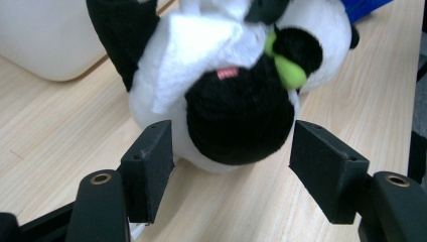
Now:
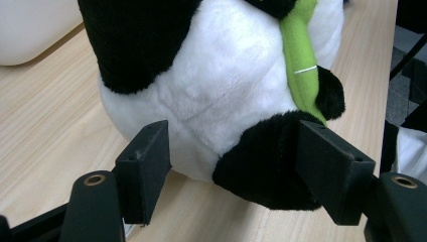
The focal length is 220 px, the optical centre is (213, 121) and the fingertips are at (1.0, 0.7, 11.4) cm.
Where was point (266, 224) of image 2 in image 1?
[290, 230]
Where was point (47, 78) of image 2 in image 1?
[91, 91]
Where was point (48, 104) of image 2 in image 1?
[92, 114]
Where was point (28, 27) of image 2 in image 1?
[79, 48]
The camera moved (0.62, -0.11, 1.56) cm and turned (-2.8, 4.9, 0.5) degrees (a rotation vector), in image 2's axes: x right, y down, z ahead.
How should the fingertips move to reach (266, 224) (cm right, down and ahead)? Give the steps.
Match in image 1: (290, 230)
Lens distortion: small
With the camera's turn undone = (290, 230) rotated by (2.8, -4.9, -0.5) degrees = (269, 214)
Shift in y = 214 - 224 = -10 px
Pixels from centre = 214 - 121 = 93 px
Depth = (focal length * move down - pixels from centre * move ahead) / shift = (220 * (-0.11) - 93 * 1.56) / (-10) = (-24.2 - 145.08) / (-10) = -169.28 / (-10) = 16.9 cm
Right of the camera = (x - centre x) * depth / focal length = (266 - 213) * 16.9 / 220 = 4.1 cm
Down from the camera = (y - centre y) * depth / focal length = (224 - 121) * 16.9 / 220 = 7.9 cm
From the fingertips = (right, down, depth) - fingertips = (4.1, 7.9, 16.9) - (1.0, 0.7, 11.4) = (3.1, 7.2, 5.5) cm
Is that point where the fingertips would close? no
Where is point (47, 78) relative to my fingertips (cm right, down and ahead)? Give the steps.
Match in image 1: (91, 91)
Lens distortion: small
With the camera's turn undone = (91, 91) rotated by (2.8, -4.9, -0.5) degrees = (64, 79)
Shift in x = 64 - 47 = 17 px
Pixels from centre = 64 - 213 = -149 px
Depth = (focal length * move right - pixels from centre * move ahead) / shift = (220 * 0.62 - (-149) * 1.56) / 17 = (136.4 - (-232.44)) / 17 = 368.84 / 17 = 21.7 cm
Right of the camera ~ -16.6 cm
Down from the camera ~ -4.3 cm
From the fingertips = (right, down, depth) - fingertips = (-16.6, -4.3, 21.7) - (1.0, 0.7, 11.4) = (-17.6, -5.0, 10.3) cm
Is that point where the fingertips would close? no
